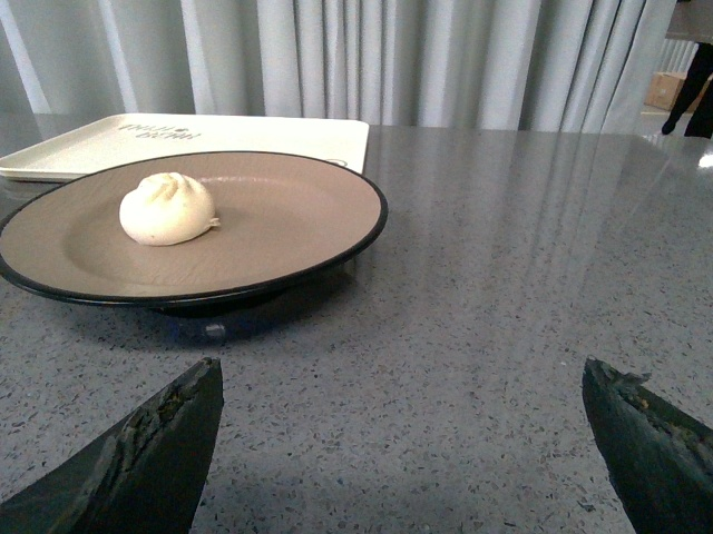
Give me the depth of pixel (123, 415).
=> 193 millimeters
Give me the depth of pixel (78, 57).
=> 709 millimeters
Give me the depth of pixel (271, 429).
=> 188 millimeters
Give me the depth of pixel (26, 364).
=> 220 millimeters
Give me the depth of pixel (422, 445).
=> 183 millimeters
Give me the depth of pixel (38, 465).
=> 171 millimeters
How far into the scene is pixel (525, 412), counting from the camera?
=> 199 millimeters
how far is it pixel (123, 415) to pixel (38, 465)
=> 33 millimeters
